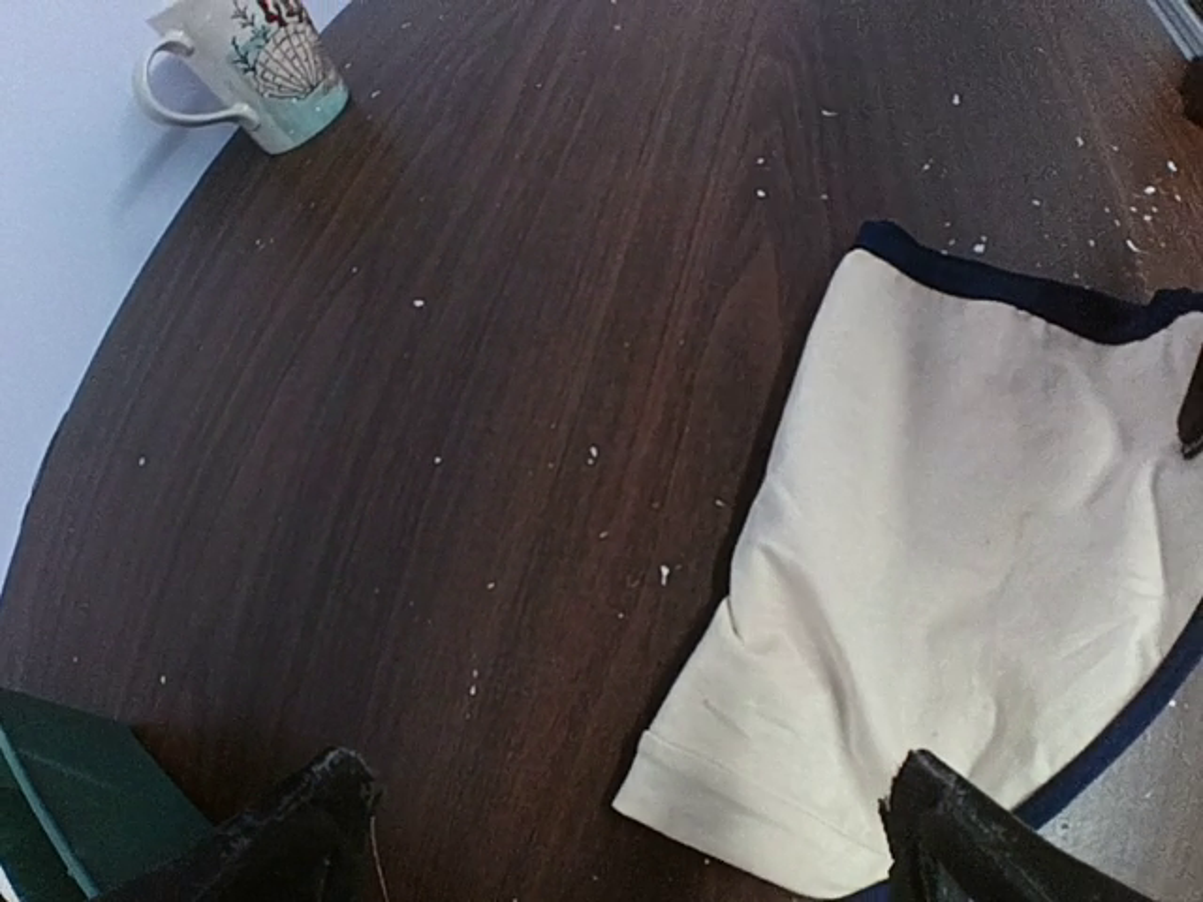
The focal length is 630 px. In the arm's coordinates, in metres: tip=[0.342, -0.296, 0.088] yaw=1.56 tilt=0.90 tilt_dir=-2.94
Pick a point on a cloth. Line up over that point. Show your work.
Cloth: pixel (967, 568)
Spot straight below the gripper: (692, 778)
Offset right in the image ≈ 0.083 m
Offset up in the image ≈ 0.054 m
Image right, in the arm's axes = (cos(yaw), sin(yaw)) = (cos(1.56), sin(1.56)) = (0.011, 1.000)
Image up, in the arm's axes = (-sin(yaw), cos(yaw)) = (-1.000, 0.011)
Move = offset right × image right + offset up × image up = 0.083 × (0.011, 1.000) + 0.054 × (-1.000, 0.011) = (-0.053, 0.084) m
Target = tip + move = (0.342, -0.296) + (-0.053, 0.084) = (0.289, -0.212) m
Distance to move = √((-0.053)² + 0.084²) = 0.099 m
Lined up before the move (within 0.02 m)? 0.099 ≥ 0.02, so no
